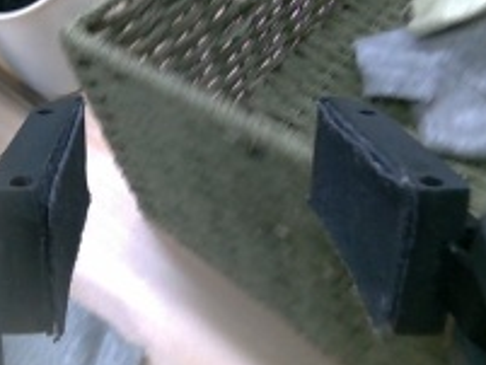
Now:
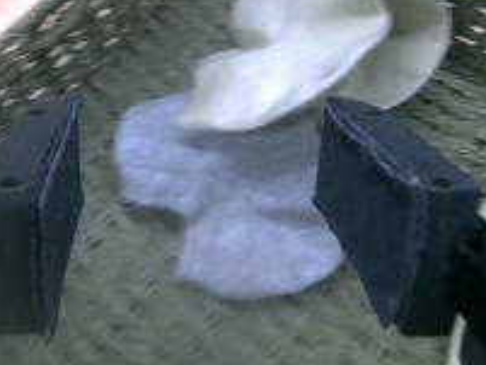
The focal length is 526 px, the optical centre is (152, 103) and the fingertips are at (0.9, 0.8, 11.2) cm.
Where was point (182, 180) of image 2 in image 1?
[417, 74]
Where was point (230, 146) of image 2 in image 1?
[456, 42]
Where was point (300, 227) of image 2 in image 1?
out of view
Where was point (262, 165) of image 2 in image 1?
[485, 54]
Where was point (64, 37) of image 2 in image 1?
out of view
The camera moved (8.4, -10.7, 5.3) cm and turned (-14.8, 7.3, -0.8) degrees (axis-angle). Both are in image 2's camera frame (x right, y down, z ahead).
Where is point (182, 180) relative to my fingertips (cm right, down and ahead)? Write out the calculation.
Match in image 1: (417, 74)
Lens distortion: small
Corrected for the turn = (417, 74) rotated by (14.8, -7.3, 0.8) degrees = (349, -59)
Parallax in y = -59 − 180 = -239 px
Pixels from centre = -59 − 103 = -162 px
Depth = (focal length × move down − pixels from centre × move ahead) ÷ parallax = (526 × (-10.7) − (-162) × 5.3) ÷ (-239) = (-5628.2 − (-858.6)) ÷ (-239) = -4769.6 ÷ (-239) = 20.0 cm
Right of the camera = (x − centre x) × depth ÷ focal length = (182 − 152) × 20.0 ÷ 526 = 1.1 cm
Down from the camera = (y − centre y) × depth ÷ focal length = (180 − 103) × 20.0 ÷ 526 = 2.9 cm
Offset = (right, down, depth) − fingertips = (1.1, 2.9, 20.0) − (0.9, 0.8, 11.2) = (0.2, 2.1, 8.8) cm
Between the fingers? no
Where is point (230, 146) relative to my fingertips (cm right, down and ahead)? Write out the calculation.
Match in image 1: (456, 42)
Lens distortion: small
Corrected for the turn = (456, 42) rotated by (14.8, -7.3, 0.8) degrees = (389, -91)
Parallax in y = -91 − 146 = -237 px
Pixels from centre = -91 − 103 = -194 px
Depth = (focal length × move down − pixels from centre × move ahead) ÷ parallax = (526 × (-10.7) − (-194) × 5.3) ÷ (-237) = (-5628.2 − (-1028.2)) ÷ (-237) = -4600 ÷ (-237) = 19.4 cm
Right of the camera = (x − centre x) × depth ÷ focal length = (230 − 152) × 19.4 ÷ 526 = 2.9 cm
Down from the camera = (y − centre y) × depth ÷ focal length = (146 − 103) × 19.4 ÷ 526 = 1.6 cm
Offset = (right, down, depth) − fingertips = (2.9, 1.6, 19.4) − (0.9, 0.8, 11.2) = (2.0, 0.8, 8.2) cm
Between the fingers? no
